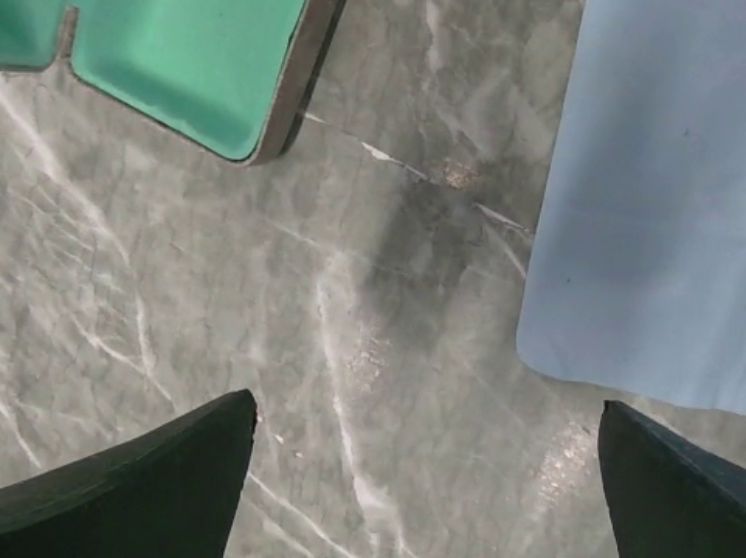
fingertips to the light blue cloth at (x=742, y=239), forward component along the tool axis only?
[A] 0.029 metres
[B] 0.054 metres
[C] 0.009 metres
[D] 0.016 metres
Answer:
[B] 0.054 metres
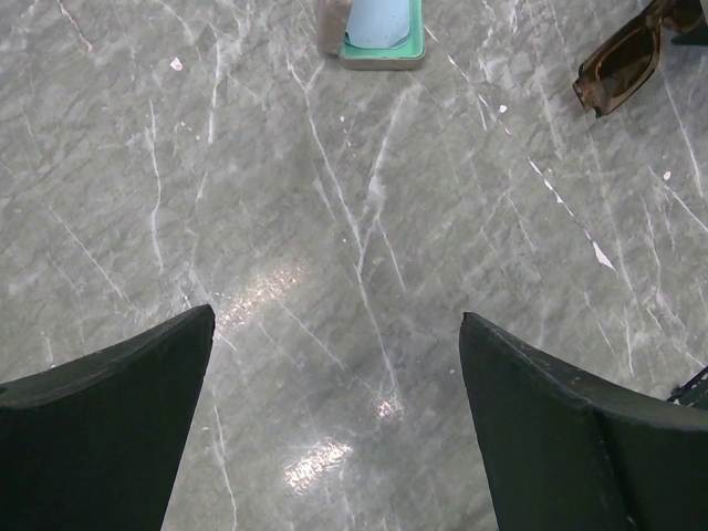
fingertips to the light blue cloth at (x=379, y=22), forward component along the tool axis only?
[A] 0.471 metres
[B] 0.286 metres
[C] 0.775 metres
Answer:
[B] 0.286 metres
